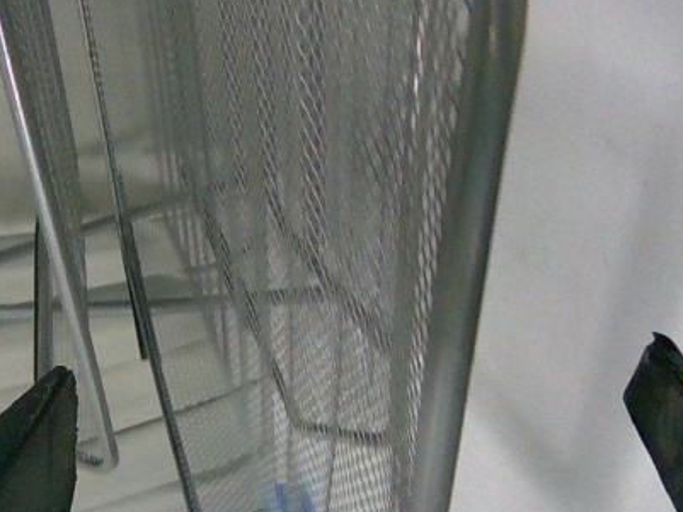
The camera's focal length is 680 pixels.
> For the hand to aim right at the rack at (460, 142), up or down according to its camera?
up
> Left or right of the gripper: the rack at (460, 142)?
right
